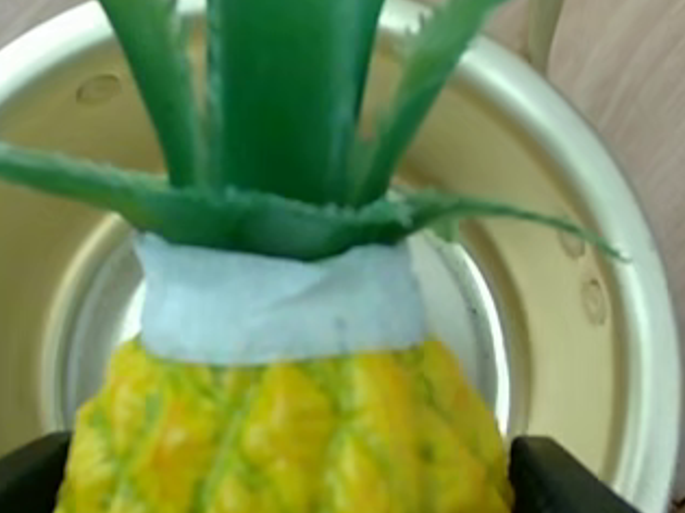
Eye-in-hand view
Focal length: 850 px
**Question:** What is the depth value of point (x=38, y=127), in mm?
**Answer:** around 178 millimetres

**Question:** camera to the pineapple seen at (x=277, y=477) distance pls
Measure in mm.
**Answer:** around 84 millimetres

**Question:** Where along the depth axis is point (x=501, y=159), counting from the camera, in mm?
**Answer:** around 180 millimetres

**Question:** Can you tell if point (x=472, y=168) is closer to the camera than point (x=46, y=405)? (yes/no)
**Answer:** yes

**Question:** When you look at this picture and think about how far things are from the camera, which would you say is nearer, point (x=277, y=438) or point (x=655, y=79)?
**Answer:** point (x=277, y=438)

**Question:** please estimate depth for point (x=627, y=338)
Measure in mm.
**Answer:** around 161 millimetres

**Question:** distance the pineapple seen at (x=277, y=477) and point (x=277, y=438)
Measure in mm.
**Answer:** around 4 millimetres

